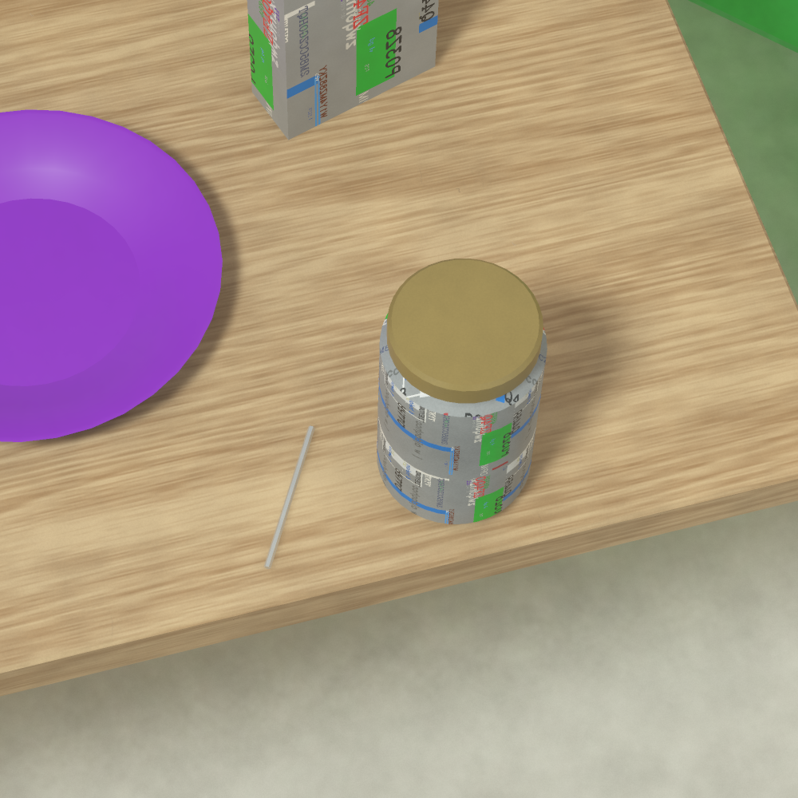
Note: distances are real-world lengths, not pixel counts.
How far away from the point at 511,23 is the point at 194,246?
23.7 cm

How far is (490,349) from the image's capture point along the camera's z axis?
1.07m

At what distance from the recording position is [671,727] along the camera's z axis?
1.84m

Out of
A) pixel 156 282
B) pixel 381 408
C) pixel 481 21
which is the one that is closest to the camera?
pixel 381 408

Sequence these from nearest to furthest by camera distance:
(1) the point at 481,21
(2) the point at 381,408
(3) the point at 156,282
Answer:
(2) the point at 381,408
(3) the point at 156,282
(1) the point at 481,21

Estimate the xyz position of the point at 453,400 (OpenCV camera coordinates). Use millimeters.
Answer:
(25, 1, 1072)

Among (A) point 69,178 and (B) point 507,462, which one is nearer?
(B) point 507,462

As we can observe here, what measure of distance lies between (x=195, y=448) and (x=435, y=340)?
177mm

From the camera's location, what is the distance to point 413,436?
1.11 meters

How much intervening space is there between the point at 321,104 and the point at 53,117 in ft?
0.47

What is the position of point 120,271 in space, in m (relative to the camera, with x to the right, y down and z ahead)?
(-0.145, -0.066, 1.243)

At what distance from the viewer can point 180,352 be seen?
1.20 metres

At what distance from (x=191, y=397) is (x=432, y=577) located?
15.4 cm

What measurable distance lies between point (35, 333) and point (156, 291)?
0.07m

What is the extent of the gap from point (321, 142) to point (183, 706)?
2.217ft

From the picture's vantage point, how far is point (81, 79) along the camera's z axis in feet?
4.30

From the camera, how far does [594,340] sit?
1.23m

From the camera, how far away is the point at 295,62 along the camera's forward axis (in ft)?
4.06

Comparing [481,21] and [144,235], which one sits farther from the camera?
[481,21]

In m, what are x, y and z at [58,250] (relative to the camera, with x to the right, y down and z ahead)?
(-0.178, -0.078, 1.249)

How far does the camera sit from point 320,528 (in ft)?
3.85

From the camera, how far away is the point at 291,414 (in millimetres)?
1207
